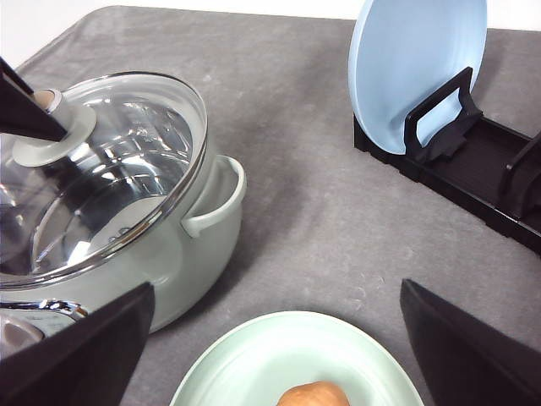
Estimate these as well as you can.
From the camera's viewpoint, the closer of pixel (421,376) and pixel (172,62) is pixel (421,376).
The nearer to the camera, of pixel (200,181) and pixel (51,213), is pixel (200,181).
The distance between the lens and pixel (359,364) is 315 mm.
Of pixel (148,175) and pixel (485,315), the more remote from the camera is pixel (148,175).
